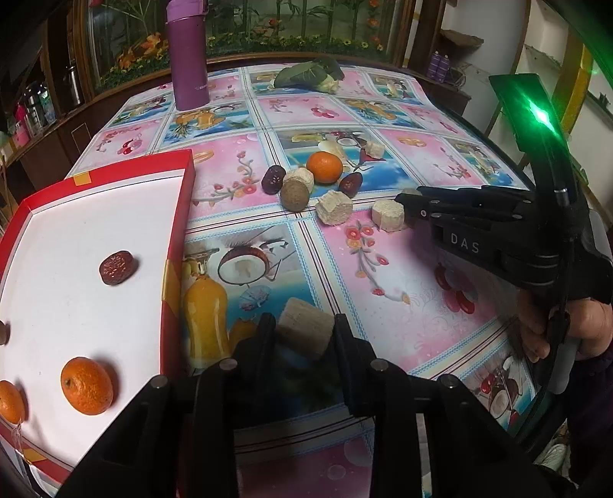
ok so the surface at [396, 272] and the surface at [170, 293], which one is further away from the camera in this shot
surface at [396, 272]

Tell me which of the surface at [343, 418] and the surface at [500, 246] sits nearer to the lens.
surface at [500, 246]

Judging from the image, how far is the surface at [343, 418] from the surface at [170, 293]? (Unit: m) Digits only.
0.112

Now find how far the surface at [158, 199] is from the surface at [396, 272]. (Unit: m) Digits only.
0.201

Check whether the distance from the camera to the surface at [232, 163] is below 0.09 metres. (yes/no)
No

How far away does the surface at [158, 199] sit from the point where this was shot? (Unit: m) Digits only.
0.173

